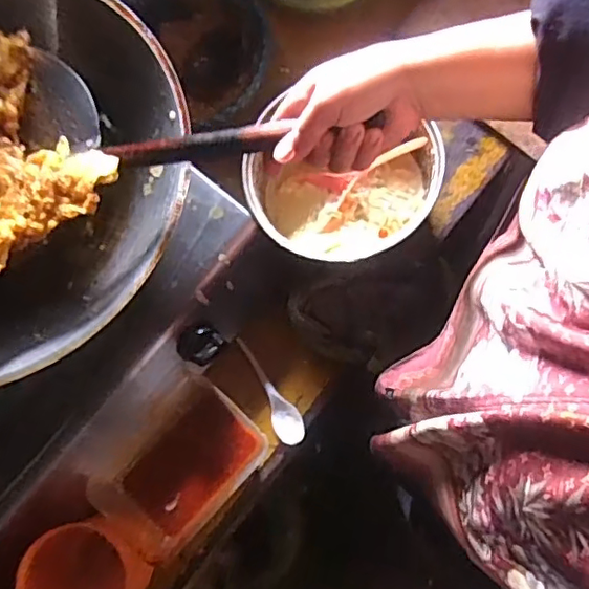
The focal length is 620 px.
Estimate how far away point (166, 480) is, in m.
0.648
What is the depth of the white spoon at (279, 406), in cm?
70.5
